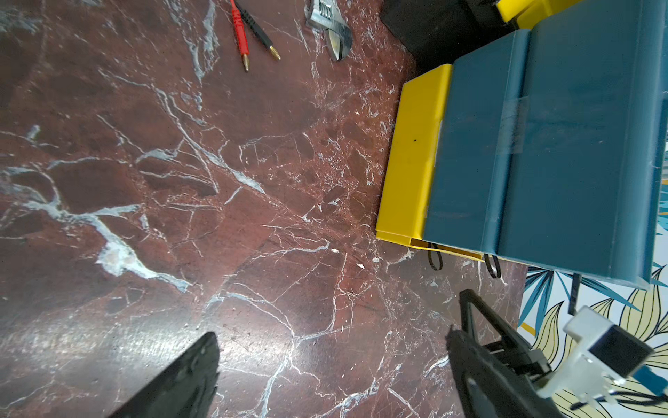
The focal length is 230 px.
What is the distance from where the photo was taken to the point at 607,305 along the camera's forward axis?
0.588 meters

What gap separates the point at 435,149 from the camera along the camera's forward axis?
0.266 meters

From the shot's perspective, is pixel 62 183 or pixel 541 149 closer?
pixel 62 183

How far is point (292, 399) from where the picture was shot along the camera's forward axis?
0.271 meters

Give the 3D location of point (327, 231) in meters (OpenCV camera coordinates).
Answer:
(-0.006, 0.026, 0.287)

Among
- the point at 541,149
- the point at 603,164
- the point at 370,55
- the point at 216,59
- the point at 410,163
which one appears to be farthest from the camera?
the point at 370,55

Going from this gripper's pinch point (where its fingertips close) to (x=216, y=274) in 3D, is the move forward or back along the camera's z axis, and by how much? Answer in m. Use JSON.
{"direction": "forward", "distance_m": 0.124}

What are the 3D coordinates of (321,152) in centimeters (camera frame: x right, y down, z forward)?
(-1.4, -6.2, 27.7)

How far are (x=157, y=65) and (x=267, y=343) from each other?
10.28 inches

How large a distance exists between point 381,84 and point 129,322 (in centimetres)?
36.4

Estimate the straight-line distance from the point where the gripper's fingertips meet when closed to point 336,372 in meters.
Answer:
0.259

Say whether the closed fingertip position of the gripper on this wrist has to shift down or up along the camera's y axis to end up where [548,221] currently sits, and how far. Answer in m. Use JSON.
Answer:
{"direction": "up", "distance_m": 0.041}

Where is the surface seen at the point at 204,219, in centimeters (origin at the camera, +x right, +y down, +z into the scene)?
(-11.7, 1.0, 21.2)

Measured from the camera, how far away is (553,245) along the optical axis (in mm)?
171

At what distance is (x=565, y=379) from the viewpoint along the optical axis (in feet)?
0.709

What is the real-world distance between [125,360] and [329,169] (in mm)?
245

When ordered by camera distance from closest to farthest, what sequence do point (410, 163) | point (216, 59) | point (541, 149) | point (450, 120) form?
1. point (541, 149)
2. point (216, 59)
3. point (450, 120)
4. point (410, 163)

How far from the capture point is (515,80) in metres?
0.212

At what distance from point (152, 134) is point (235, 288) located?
0.477 feet

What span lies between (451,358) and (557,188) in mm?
163

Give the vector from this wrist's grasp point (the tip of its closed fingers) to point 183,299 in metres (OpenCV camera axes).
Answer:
(-0.132, 0.025, 0.111)

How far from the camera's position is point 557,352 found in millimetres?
624

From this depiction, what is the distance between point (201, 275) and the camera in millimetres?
213

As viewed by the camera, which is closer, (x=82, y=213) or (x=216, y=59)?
(x=82, y=213)

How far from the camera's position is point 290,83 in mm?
251

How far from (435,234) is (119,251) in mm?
280

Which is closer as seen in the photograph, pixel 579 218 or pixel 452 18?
pixel 579 218
